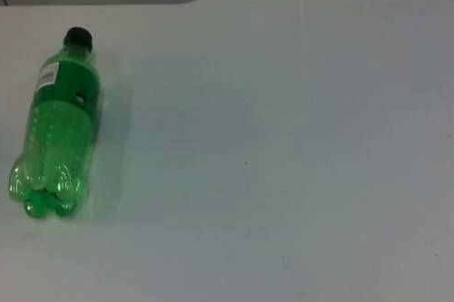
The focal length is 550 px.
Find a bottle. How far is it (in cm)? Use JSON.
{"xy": [50, 169], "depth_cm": 47.1}
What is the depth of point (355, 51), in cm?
63.3
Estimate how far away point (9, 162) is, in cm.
54.1
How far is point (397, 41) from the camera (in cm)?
64.2
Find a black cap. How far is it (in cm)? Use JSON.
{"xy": [78, 37], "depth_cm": 59.8}
